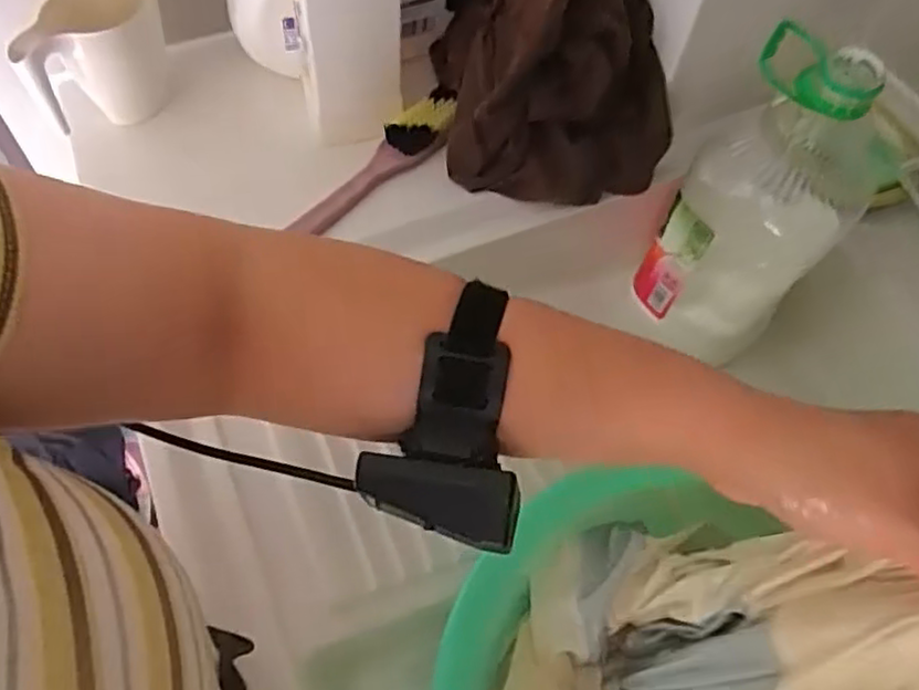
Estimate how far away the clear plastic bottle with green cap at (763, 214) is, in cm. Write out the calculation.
Opposite edges: (863, 52), (678, 351)
Actual span ≈ 26.3 cm
Span in the image = sqrt((863 - 678)^2 + (351 - 52)^2) = 352 px
Focal length ≈ 740 px
Distance from the camera = focal length * actual span / span in the image = 740 * 26.3 / 352 = 55.3 cm
